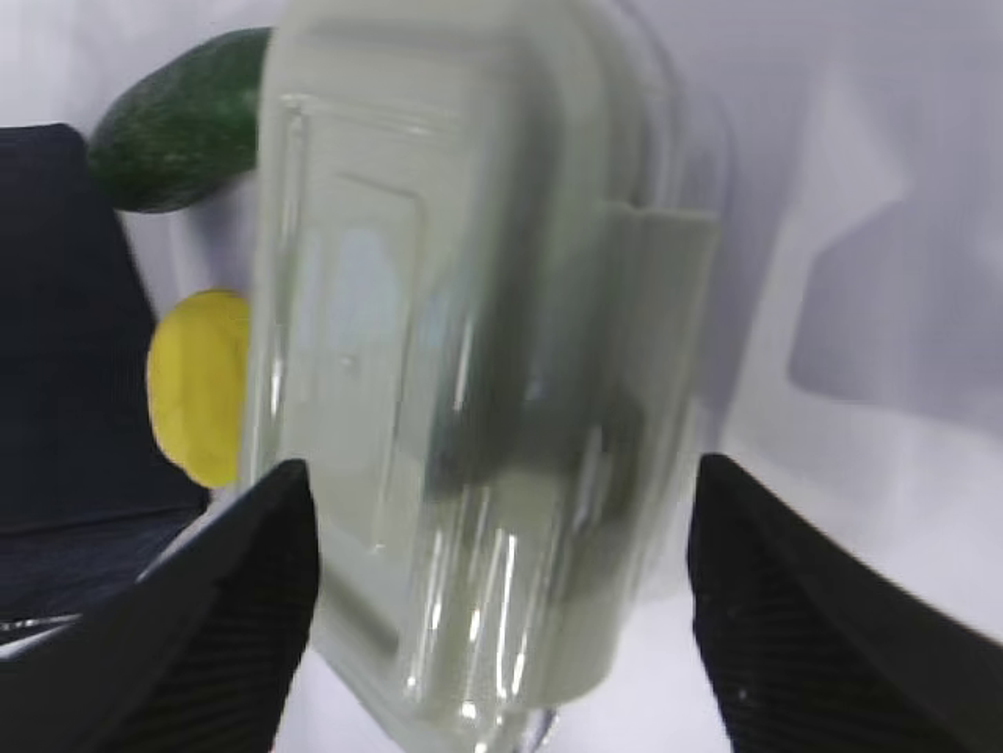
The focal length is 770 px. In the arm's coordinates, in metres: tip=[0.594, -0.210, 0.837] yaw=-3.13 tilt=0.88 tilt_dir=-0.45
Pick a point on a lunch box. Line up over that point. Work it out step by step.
Lunch box: at (472, 361)
Going straight down, the gripper lands at: (504, 507)
Error right in the image ≈ -0.005 m
Error up in the image ≈ 0.023 m
Image right, in the arm's axes = (cos(yaw), sin(yaw)) = (cos(-3.13), sin(-3.13)) = (-1.000, -0.012)
Image up, in the arm's axes = (-sin(yaw), cos(yaw)) = (0.012, -1.000)
Move = error right × image right + error up × image up = -0.005 × (-1.000, -0.012) + 0.023 × (0.012, -1.000) = (0.005, -0.023) m
New position = tip + move = (0.594, -0.210) + (0.005, -0.023) = (0.599, -0.233) m
Length of the move = √(0.005² + (-0.023)²) = 0.024 m
Lined up already (within 0.02 m)? 0.024 ≥ 0.02, so no
